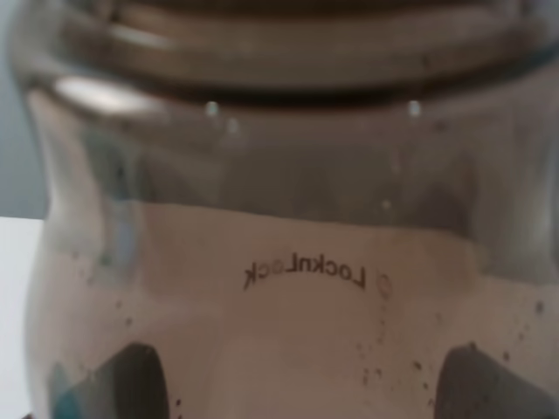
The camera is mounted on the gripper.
depth of the spot at column 21, row 277 (centimetres):
28.1
the spot at column 23, row 286 depth value (centimetres):
27.7
the spot at column 2, row 342 distance from lens (centimetres):
25.4
range the spot at column 23, row 286 to the spot at column 21, row 277 (centimetres):
0.7
